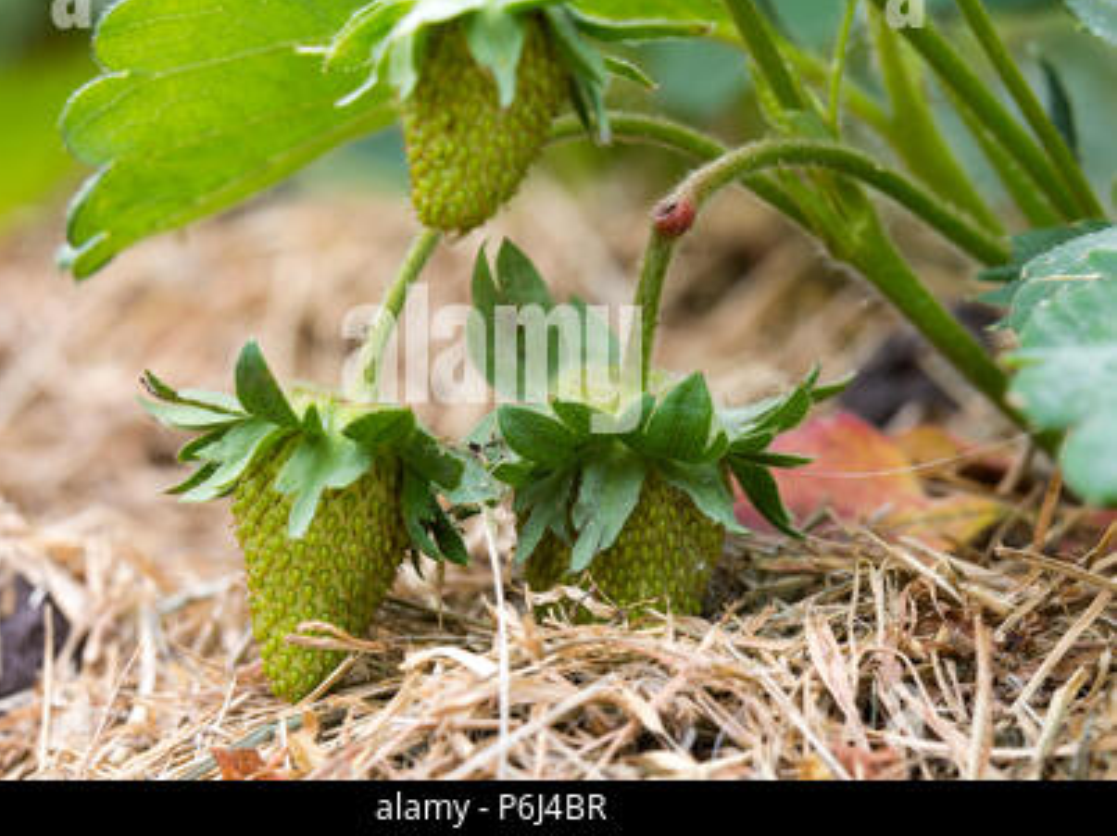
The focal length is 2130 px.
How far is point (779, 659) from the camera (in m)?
0.211
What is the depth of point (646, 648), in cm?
20.7
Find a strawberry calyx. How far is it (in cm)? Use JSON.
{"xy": [618, 431], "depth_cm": 21.2}
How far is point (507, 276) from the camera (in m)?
0.235
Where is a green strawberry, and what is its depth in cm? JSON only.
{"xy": [312, 504], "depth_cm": 21.0}
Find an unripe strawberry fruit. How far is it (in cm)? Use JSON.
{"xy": [315, 565], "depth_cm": 21.7}
